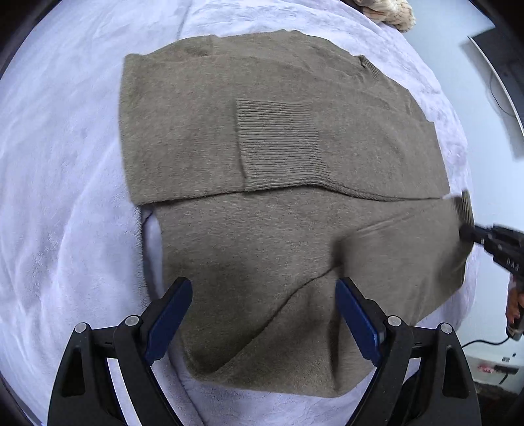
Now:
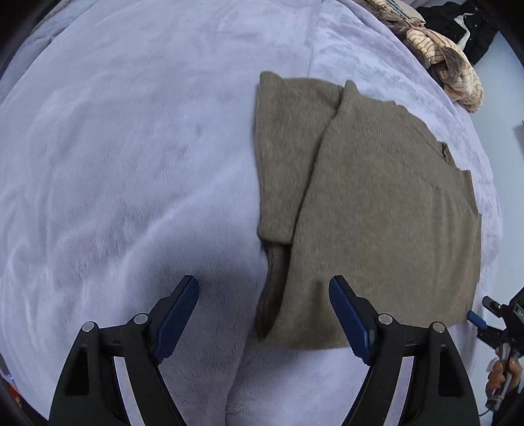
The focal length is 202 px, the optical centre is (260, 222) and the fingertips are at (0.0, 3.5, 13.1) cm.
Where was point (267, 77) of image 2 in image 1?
[126, 60]
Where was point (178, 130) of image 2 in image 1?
[68, 141]
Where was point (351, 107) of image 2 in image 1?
[221, 49]
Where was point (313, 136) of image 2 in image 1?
[175, 91]
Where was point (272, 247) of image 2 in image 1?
[155, 209]
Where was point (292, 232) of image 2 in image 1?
[164, 188]
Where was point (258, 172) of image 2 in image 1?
[121, 147]
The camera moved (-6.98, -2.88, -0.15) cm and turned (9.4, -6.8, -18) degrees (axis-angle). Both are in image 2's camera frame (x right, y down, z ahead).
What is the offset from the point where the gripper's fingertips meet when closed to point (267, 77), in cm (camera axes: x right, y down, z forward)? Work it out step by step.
In image 1: (126, 60)
Lens distortion: too large to triangulate
Depth by eye ≈ 17.0 cm
Right of the camera ≈ 0.7 cm
Down from the camera ≈ -15.1 cm
Offset = (right, down, depth) − fingertips = (0.7, -15.1, 17.0) − (0.0, 3.5, 13.1) = (0.7, -18.6, 3.9) cm
Between the fingers? no
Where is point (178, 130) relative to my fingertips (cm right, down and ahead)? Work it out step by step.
In image 1: (68, 141)
Lens distortion: too large to triangulate
Depth by eye ≈ 14.6 cm
Right of the camera ≈ -6.9 cm
Down from the camera ≈ -7.7 cm
Offset = (right, down, depth) − fingertips = (-6.9, -7.7, 14.6) − (0.0, 3.5, 13.1) = (-6.9, -11.2, 1.5) cm
Between the fingers? no
